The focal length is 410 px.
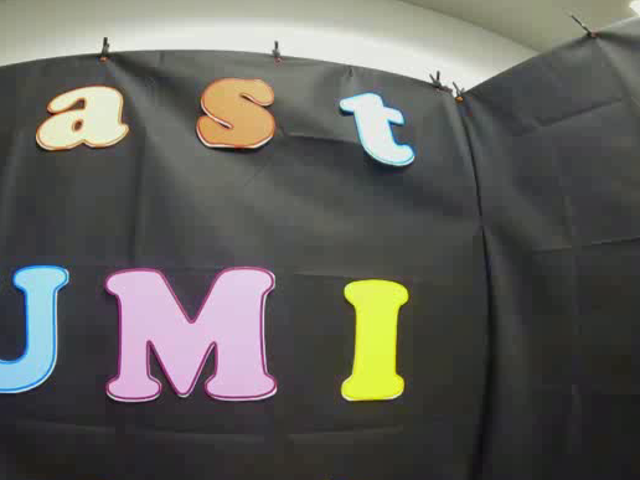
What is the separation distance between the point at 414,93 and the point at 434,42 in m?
0.613

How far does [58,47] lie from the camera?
42.71 inches

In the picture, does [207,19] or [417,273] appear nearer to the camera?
[417,273]

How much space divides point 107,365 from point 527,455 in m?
1.054

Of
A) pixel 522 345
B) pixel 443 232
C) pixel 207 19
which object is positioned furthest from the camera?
pixel 207 19

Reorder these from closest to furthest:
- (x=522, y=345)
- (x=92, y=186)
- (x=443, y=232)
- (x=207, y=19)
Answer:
1. (x=92, y=186)
2. (x=522, y=345)
3. (x=443, y=232)
4. (x=207, y=19)

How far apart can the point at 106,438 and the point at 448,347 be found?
2.784 feet

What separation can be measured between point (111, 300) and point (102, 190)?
1.023 feet

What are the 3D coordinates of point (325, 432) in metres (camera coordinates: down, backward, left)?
(0.474, -0.798, -0.030)

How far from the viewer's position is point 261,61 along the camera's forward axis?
1191 mm

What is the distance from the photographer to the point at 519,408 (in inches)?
34.95

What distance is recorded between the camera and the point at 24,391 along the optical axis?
24.53 inches

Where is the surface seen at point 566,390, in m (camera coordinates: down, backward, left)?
(0.363, -0.808, -0.637)

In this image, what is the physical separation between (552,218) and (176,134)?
3.357 ft

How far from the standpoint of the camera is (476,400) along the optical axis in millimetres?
955

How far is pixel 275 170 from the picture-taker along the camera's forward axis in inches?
40.02

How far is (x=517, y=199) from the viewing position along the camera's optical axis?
110.9 centimetres

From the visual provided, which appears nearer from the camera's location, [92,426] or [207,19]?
[92,426]

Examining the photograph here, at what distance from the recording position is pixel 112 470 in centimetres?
62.0

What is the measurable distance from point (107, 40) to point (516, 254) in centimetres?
151.6

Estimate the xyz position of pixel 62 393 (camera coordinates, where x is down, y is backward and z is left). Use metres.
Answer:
(0.348, -0.652, 0.522)

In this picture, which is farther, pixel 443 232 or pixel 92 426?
pixel 443 232

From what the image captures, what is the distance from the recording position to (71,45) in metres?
1.102
